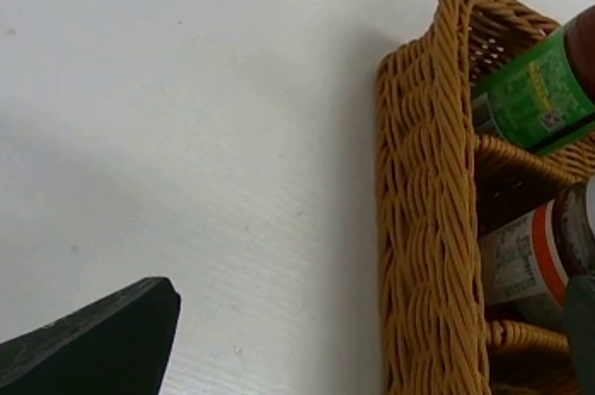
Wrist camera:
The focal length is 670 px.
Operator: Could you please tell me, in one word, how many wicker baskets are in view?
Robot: One
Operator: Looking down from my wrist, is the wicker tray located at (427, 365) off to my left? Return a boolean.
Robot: False
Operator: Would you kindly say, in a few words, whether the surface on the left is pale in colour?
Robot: Yes, it's pale.
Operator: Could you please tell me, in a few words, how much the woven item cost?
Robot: Sorry, I can't tell its price.
